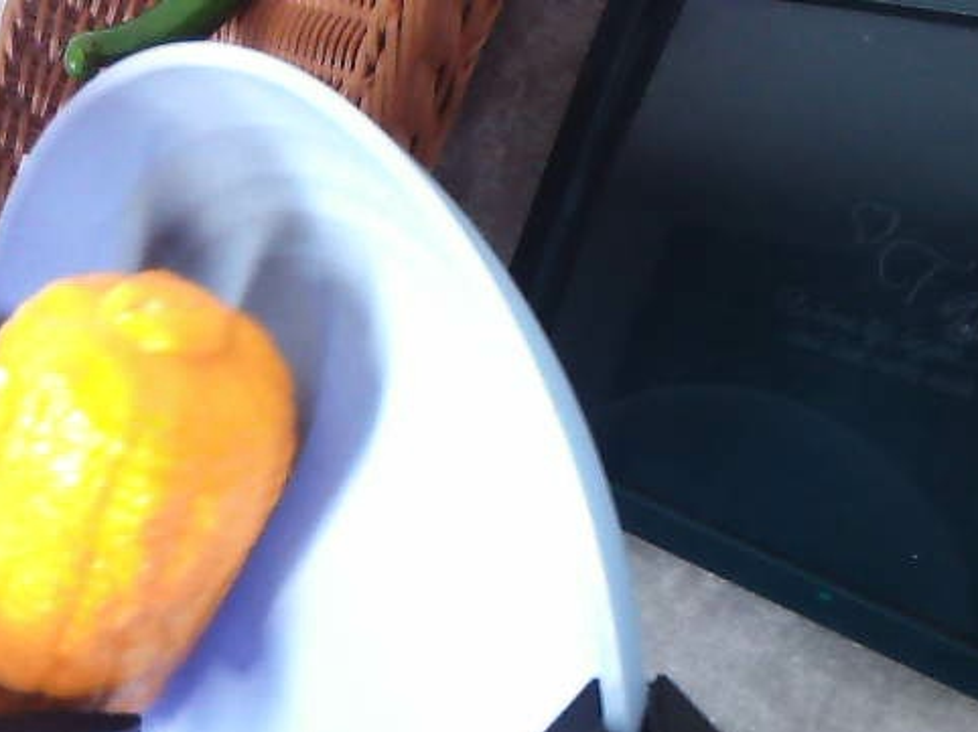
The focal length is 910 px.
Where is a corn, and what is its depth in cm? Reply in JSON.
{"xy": [122, 487], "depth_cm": 14.0}
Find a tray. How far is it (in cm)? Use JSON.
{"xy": [936, 327], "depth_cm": 22.5}
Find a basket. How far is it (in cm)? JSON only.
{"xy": [366, 51], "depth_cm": 24.5}
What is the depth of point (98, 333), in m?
0.140
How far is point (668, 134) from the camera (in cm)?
26.6
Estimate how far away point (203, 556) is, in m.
0.156
